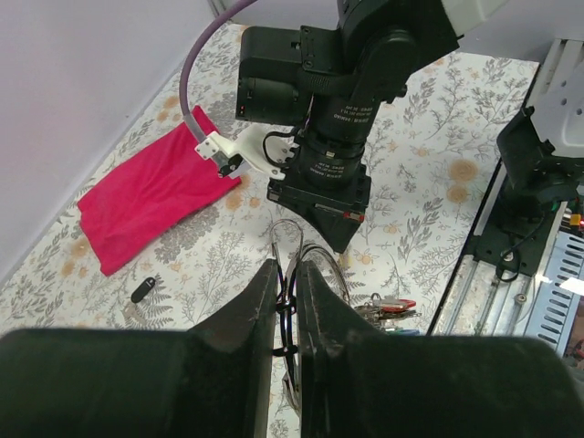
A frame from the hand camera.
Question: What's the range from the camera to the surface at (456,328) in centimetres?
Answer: 42.8cm

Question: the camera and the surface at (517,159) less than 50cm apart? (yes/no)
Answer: Yes

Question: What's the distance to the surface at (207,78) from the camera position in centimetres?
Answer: 77.9cm

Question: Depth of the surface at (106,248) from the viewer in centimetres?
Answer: 60.8cm

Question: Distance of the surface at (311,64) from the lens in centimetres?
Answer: 25.4cm

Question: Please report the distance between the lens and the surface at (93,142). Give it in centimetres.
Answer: 74.9cm

